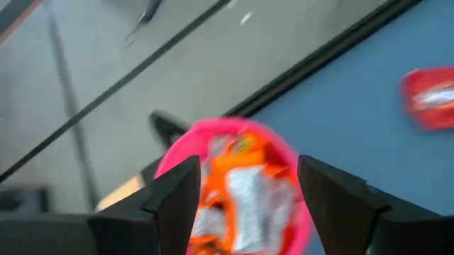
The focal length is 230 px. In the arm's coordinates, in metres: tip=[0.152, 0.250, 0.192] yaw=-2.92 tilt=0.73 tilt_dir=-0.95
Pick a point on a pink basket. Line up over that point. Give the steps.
Pink basket: pixel (191, 144)
Going straight down, the gripper lands at: (277, 184)
Error right in the picture ≈ -0.085 m
Error up in the picture ≈ 0.043 m
Picture right, in the arm's axes = (cos(yaw), sin(yaw)) = (cos(-2.92), sin(-2.92)) = (-0.976, -0.220)
Picture up, in the arm's axes = (-sin(yaw), cos(yaw)) = (0.220, -0.976)
Move = error right * picture right + error up * picture up = -0.085 * (-0.976, -0.220) + 0.043 * (0.220, -0.976) = (0.092, -0.023) m
New position = tip + move = (0.152, 0.250) + (0.092, -0.023) = (0.244, 0.227) m
Distance to move = sqrt(0.092^2 + (-0.023)^2) = 0.095 m
Lined up already (within 0.02 m)? 0.095 >= 0.02, so no
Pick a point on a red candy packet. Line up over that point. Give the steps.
Red candy packet: pixel (428, 82)
Going straight down, the gripper lands at: (277, 184)
Error right in the picture ≈ 0.163 m
Error up in the picture ≈ 0.114 m
Picture right, in the arm's axes = (cos(yaw), sin(yaw)) = (cos(-2.92), sin(-2.92)) = (-0.976, -0.220)
Picture up, in the arm's axes = (-sin(yaw), cos(yaw)) = (0.220, -0.976)
Move = error right * picture right + error up * picture up = 0.163 * (-0.976, -0.220) + 0.114 * (0.220, -0.976) = (-0.134, -0.147) m
New position = tip + move = (0.152, 0.250) + (-0.134, -0.147) = (0.018, 0.103) m
Distance to move = sqrt((-0.134)^2 + (-0.147)^2) = 0.199 m
Lined up already (within 0.02 m)? 0.199 >= 0.02, so no
